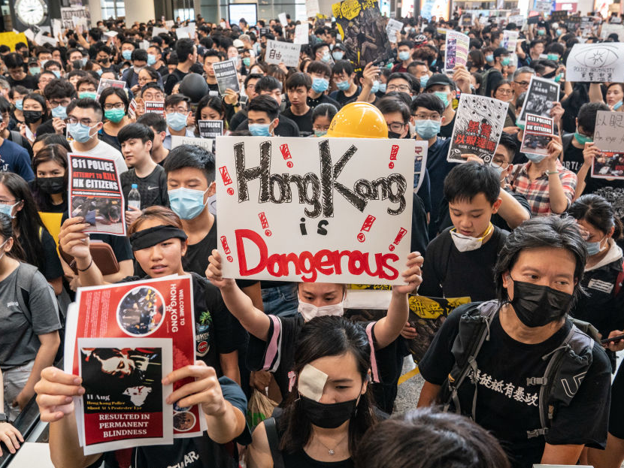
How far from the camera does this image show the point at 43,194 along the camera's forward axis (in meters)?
4.20

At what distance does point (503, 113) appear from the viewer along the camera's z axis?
4.23 meters

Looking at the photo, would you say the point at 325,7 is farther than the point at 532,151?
Yes

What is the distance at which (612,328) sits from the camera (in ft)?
10.9

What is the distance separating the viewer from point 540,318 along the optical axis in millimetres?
2035

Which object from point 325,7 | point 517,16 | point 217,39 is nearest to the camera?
point 217,39

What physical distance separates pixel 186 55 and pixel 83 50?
172 inches

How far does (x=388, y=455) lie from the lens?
121cm

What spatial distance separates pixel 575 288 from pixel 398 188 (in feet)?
2.39

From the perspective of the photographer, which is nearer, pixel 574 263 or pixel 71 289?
pixel 574 263

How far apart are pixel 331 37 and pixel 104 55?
23.2ft

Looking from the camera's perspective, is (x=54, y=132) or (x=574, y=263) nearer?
(x=574, y=263)

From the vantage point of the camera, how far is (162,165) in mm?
4984

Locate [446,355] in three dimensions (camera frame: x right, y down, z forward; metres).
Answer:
(0.52, 0.47, 2.31)

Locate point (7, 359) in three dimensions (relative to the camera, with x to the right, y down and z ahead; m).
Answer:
(-1.55, 0.64, 3.04)

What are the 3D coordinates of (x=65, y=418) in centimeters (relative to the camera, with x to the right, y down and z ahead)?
(-69, 51, 167)

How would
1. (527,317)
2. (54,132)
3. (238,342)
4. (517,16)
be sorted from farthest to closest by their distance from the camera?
(517,16) > (54,132) > (238,342) > (527,317)

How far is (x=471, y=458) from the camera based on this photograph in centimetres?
119

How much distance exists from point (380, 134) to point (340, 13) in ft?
17.0

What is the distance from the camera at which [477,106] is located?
4.27 m

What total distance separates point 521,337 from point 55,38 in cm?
1652

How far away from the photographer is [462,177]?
3.05m

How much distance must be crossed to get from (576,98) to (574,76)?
0.91 metres
